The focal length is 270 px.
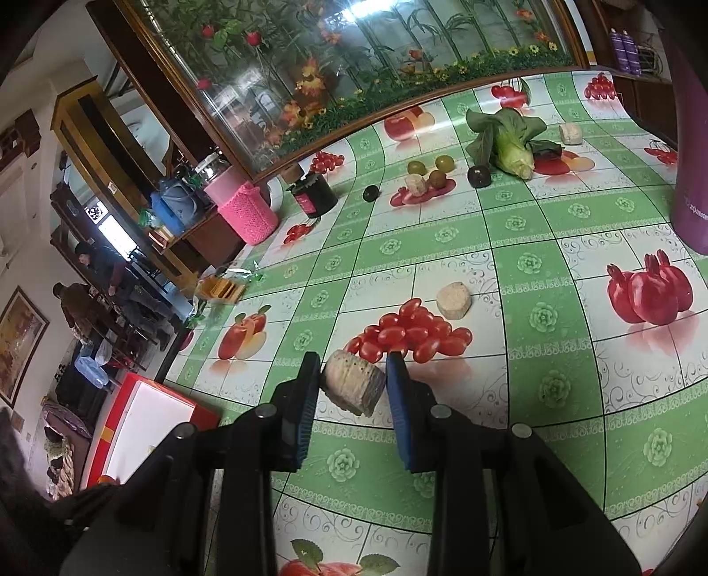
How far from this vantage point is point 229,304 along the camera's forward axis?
372 millimetres

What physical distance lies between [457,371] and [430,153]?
0.358 metres

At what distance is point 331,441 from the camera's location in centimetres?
16.0

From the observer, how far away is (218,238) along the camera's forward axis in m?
1.456

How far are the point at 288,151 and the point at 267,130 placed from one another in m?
0.169

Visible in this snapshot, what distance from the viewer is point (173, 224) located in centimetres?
146.5

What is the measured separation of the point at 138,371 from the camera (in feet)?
7.900

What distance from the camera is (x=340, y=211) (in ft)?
1.282

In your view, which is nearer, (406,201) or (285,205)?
(406,201)

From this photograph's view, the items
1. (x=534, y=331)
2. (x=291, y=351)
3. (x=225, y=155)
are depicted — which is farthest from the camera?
(x=225, y=155)

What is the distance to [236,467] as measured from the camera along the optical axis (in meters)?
0.054

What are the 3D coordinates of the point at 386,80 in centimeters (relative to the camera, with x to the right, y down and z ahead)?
(15.3, -91.8, 91.3)

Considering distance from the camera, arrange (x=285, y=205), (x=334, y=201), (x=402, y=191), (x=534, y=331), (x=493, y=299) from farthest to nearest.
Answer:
(x=285, y=205), (x=334, y=201), (x=402, y=191), (x=493, y=299), (x=534, y=331)

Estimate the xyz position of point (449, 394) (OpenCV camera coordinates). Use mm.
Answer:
(58, 60, 145)

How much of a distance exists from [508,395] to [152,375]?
2996 mm

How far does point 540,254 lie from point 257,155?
1.469m

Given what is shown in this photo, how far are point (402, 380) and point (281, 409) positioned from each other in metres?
0.046

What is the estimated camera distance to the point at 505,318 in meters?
0.157

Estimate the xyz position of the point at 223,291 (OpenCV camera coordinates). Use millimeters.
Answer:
(-189, -2, 372)

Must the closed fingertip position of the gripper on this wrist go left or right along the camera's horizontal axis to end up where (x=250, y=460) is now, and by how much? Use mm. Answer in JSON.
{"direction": "left", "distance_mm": 27}

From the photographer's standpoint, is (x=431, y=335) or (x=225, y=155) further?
(x=225, y=155)

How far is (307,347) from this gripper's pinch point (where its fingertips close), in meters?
0.108

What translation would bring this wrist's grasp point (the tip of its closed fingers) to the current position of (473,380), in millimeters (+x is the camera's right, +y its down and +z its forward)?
(71, 15, 13)

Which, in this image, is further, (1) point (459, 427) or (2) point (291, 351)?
(2) point (291, 351)

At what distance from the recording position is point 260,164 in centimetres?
130.4

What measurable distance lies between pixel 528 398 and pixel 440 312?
0.088m

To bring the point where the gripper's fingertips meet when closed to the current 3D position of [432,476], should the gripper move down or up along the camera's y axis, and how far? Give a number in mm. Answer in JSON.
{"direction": "down", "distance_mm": 61}
